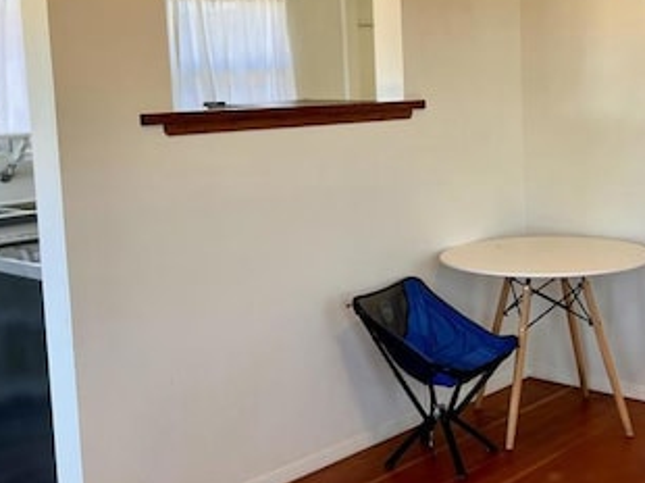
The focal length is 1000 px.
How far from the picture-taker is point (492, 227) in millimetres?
4419

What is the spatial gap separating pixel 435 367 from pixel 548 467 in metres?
0.61

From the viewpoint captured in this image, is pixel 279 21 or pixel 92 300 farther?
pixel 279 21

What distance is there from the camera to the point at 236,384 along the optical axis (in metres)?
3.48

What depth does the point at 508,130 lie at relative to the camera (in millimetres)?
4462

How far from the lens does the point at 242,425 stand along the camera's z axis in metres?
3.52

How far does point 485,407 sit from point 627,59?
1617 mm

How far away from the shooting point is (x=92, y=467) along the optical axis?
10.3 feet

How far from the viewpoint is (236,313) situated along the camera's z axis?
345cm

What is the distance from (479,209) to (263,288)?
125cm

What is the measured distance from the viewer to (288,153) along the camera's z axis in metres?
3.56

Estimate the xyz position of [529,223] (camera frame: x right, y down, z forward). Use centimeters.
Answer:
(97, -8, 458)

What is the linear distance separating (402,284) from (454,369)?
0.54 m

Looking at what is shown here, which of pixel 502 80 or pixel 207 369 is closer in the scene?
pixel 207 369

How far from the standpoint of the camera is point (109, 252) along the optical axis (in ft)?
10.2

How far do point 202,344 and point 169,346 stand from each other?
128mm

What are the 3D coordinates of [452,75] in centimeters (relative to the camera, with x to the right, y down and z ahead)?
(55, -70, 416)

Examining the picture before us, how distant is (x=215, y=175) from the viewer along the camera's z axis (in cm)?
336

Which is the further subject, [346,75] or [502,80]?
[346,75]

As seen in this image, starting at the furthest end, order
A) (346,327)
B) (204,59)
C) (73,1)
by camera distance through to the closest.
(204,59) → (346,327) → (73,1)

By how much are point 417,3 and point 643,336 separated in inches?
68.1

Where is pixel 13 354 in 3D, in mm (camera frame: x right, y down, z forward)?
(-1002, 368, 3423)

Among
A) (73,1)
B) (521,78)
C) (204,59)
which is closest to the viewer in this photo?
(73,1)
